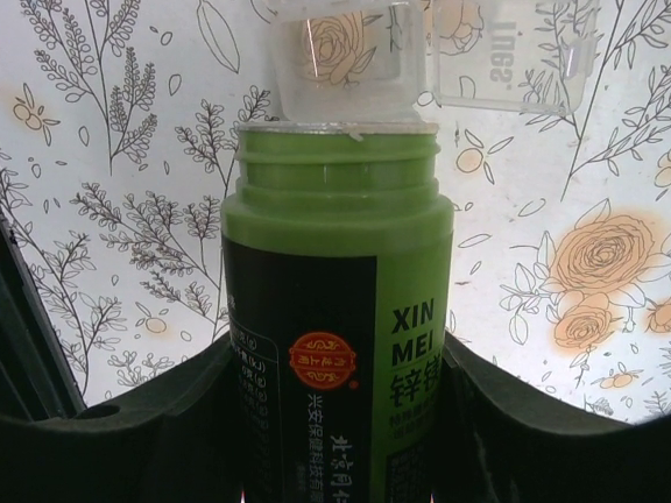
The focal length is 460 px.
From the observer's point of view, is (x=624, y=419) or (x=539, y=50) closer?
(x=539, y=50)

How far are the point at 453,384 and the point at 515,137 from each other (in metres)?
0.098

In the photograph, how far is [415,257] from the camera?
0.082 m

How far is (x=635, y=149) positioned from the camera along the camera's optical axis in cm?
16.0

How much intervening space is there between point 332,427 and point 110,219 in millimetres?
127

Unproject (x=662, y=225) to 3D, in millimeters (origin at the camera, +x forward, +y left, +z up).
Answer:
(179, -130, 10)

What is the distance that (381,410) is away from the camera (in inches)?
3.47

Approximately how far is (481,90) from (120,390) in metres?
0.212

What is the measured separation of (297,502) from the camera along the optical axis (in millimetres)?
94

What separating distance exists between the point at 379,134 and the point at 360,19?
0.252 feet

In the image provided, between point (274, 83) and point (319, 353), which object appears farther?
point (274, 83)

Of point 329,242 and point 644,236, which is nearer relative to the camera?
point 329,242

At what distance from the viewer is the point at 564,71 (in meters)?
0.145

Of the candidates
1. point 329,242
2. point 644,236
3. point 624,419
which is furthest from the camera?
point 624,419

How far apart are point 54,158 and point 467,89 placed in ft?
0.461

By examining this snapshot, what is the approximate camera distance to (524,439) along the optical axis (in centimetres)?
5.9

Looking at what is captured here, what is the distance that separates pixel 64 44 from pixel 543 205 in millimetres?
169

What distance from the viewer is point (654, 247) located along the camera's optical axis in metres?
0.185

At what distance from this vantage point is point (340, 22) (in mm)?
136

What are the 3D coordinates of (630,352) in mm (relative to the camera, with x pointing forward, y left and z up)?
(220, -146, -50)

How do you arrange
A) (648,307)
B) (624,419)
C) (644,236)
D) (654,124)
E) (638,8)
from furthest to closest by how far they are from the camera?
(624,419), (648,307), (644,236), (654,124), (638,8)

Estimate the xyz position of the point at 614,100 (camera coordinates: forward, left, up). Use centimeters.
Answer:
(15.0, -9.3, 5.0)

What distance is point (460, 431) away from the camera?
0.092 meters
